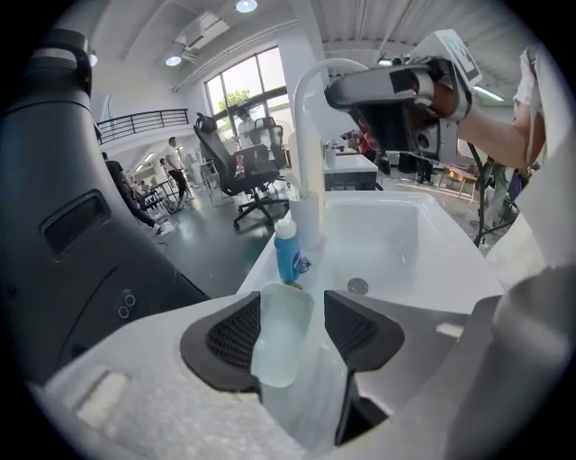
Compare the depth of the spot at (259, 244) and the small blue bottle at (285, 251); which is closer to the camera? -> small blue bottle at (285, 251)
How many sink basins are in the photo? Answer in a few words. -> Just one
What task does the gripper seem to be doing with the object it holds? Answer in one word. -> Washing
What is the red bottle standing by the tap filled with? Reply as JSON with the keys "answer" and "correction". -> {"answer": null, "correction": "The bottle by the tap is blue with a white top, not red."}
